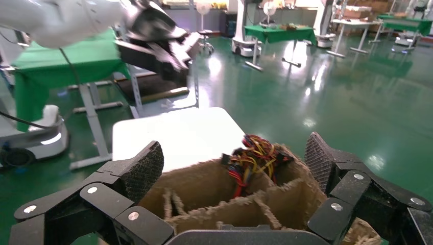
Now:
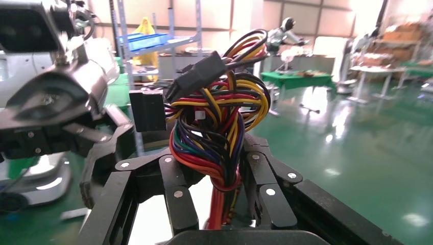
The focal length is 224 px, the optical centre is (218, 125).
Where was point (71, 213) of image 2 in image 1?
[78, 164]
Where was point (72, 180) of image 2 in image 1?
[70, 136]
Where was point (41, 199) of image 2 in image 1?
[44, 154]
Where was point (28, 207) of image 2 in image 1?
[34, 161]
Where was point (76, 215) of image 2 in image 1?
[83, 165]
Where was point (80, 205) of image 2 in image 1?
[84, 157]
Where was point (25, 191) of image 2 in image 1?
[29, 146]
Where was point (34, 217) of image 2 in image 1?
[43, 169]
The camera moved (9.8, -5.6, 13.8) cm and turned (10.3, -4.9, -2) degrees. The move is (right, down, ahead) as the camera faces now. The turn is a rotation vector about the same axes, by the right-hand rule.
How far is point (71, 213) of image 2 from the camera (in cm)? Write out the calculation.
Same point in image 1: (78, 164)
Lens distortion: small
Corrected for the turn = (78, 164) rotated by (-10.3, 4.9, 2) degrees = (96, 200)
Disparity in x = 96 − 71 = 25 px
Pixels from centre = 96 − 218 = -122 px
Depth = (focal length × move right − pixels from centre × move ahead) ÷ disparity = (224 × 9.8 − (-122) × 13.8) ÷ 25 = (2195.2 − (-1683.6)) ÷ 25 = 3878.8 ÷ 25 = 155.2 cm
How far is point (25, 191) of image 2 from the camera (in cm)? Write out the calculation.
Same point in image 1: (29, 146)
Lens distortion: small
Corrected for the turn = (29, 146) rotated by (-10.3, 4.9, 2) degrees = (53, 179)
Disparity in x = 53 − 25 = 28 px
Pixels from centre = 53 − 218 = -165 px
Depth = (focal length × move right − pixels from centre × move ahead) ÷ disparity = (224 × 9.8 − (-165) × 13.8) ÷ 28 = (2195.2 − (-2277)) ÷ 28 = 4472.2 ÷ 28 = 159.7 cm
